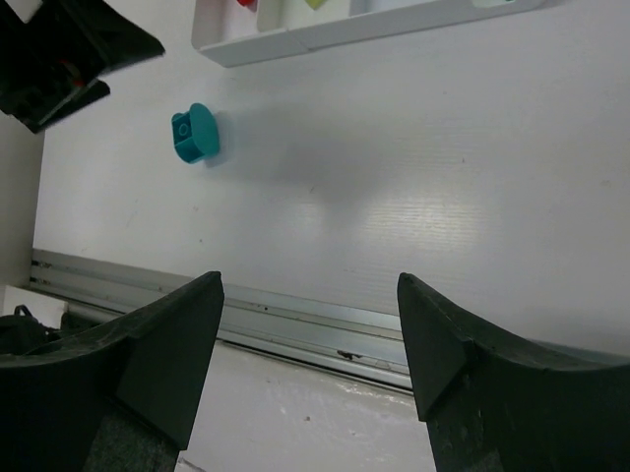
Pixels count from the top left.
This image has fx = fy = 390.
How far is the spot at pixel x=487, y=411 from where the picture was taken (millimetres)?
68 mm
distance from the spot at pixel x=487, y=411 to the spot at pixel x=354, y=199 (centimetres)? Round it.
30 cm
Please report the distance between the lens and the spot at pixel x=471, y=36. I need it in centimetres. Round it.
32 cm
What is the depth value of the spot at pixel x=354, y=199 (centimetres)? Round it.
36 cm
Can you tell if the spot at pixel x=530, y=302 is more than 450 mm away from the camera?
no
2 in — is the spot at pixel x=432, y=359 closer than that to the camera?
no
